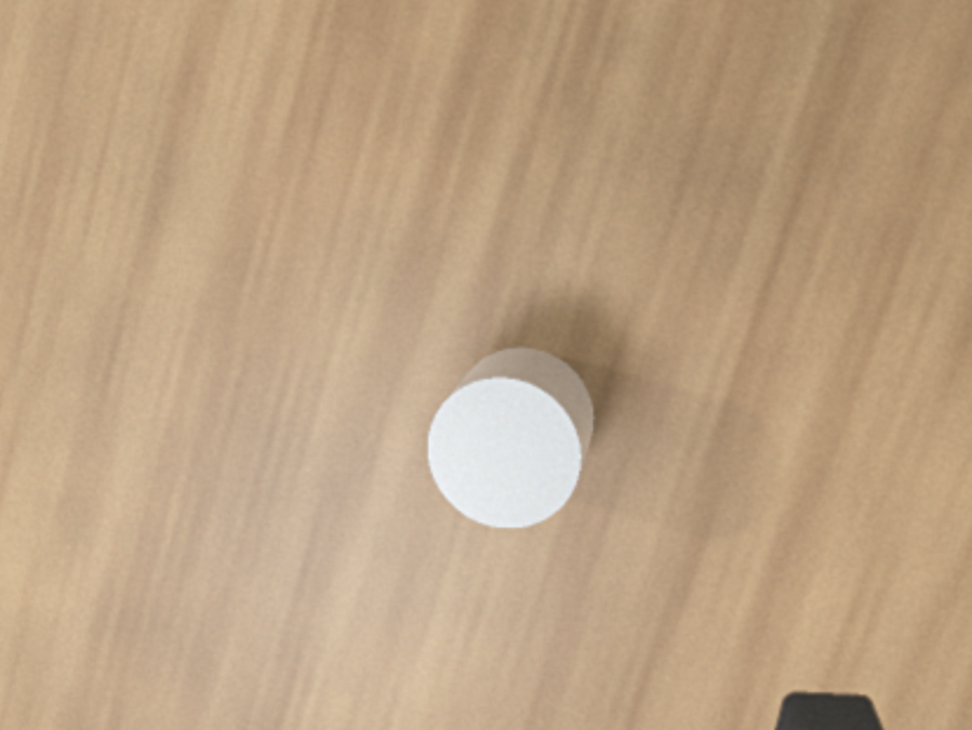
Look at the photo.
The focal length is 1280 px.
Depth estimate for the cylinder near (511, 439), please.
=> 8.2 in
Give the lateral move that would center the gripper on the cylinder near (511, 439).
=> 1.3 in right
